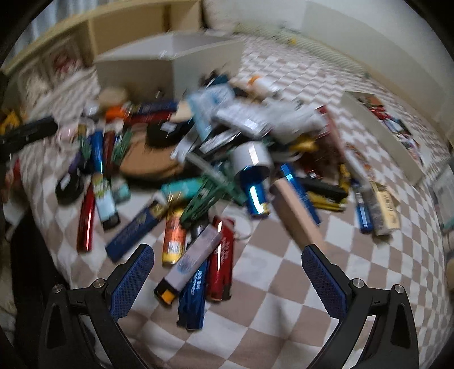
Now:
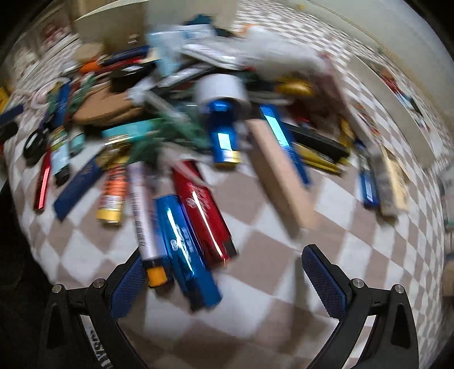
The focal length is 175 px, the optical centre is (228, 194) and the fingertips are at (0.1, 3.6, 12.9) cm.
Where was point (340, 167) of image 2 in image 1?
[341, 205]
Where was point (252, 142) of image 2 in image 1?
[276, 195]
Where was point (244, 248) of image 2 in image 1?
[277, 273]
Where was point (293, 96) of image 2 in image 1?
[302, 151]
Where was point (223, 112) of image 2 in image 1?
[253, 173]
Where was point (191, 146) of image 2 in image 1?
[231, 200]
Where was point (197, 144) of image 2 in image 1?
[237, 200]
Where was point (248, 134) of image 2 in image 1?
[272, 188]
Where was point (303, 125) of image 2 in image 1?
[311, 174]
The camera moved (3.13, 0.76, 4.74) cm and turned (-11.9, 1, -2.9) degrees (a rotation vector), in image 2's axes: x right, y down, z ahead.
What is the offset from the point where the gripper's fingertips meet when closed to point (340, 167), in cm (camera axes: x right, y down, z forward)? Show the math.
Match in image 1: (341, 205)
Lens distortion: too large to triangulate
Depth by eye ≈ 14.5 cm
Right of the camera ≈ 10.9 cm
Down from the camera ≈ -2.7 cm
Offset = (right, down, depth) - fingertips = (10.9, -2.7, 14.5) - (0.1, 3.6, 12.9) = (10.8, -6.3, 1.6) cm
Between the fingers? no
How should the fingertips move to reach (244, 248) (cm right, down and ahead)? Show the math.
Match in image 1: (277, 273)
Lens distortion: too large to triangulate
Depth by eye ≈ 11.8 cm
Right of the camera = (x - centre x) · depth / focal length = (244 - 228) · 11.8 / 175 = 1.1 cm
Down from the camera = (y - centre y) · depth / focal length = (248 - 194) · 11.8 / 175 = 3.6 cm
Offset = (right, down, depth) - fingertips = (1.1, 3.6, 11.8) - (0.1, 3.6, 12.9) = (1.0, 0.0, -1.1) cm
Between the fingers? yes
